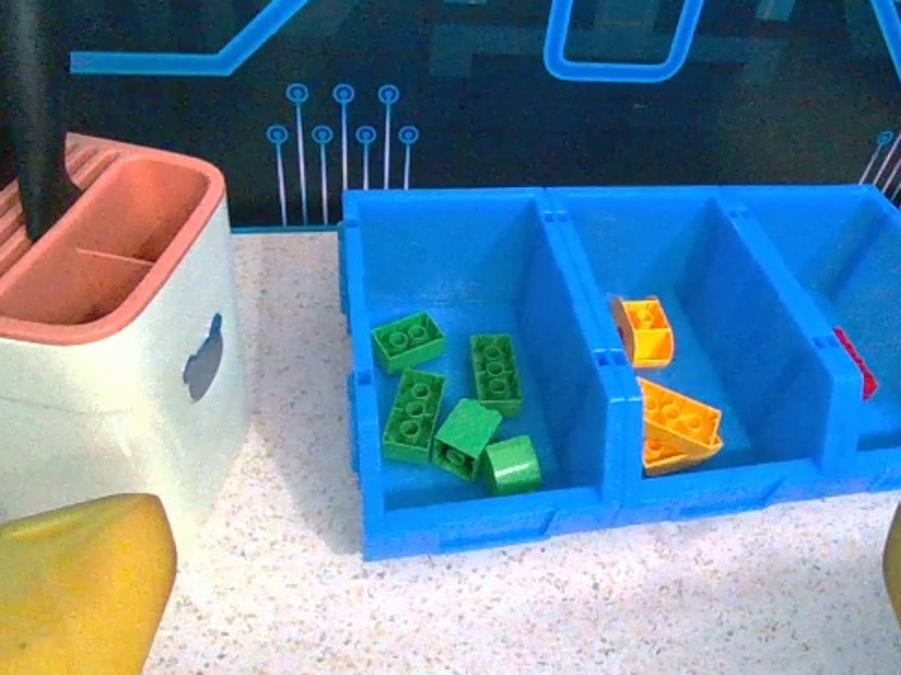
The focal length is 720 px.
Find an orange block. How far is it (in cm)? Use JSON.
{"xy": [646, 329], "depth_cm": 56.8}
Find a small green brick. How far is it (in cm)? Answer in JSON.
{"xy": [471, 425], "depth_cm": 48.3}
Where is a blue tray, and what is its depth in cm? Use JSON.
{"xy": [757, 271], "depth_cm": 53.3}
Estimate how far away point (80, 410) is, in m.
0.316
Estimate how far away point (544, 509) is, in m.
0.424
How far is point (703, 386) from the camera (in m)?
0.579
